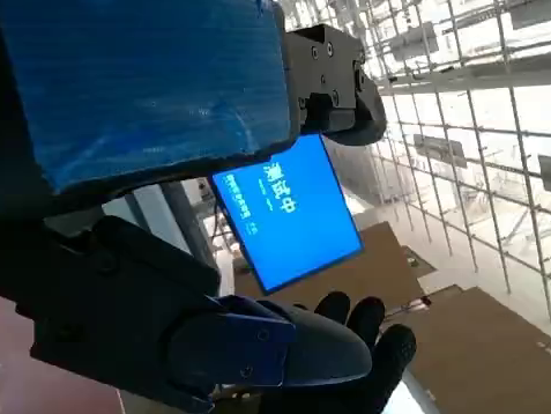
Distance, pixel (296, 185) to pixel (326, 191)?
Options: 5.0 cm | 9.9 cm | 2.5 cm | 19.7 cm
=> 9.9 cm
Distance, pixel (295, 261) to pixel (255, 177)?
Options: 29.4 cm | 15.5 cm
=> 29.4 cm
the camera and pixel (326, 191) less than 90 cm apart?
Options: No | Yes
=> No
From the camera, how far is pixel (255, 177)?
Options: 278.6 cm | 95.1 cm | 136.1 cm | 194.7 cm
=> 136.1 cm
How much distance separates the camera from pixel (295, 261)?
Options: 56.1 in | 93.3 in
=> 56.1 in
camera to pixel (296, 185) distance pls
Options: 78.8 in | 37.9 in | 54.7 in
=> 54.7 in
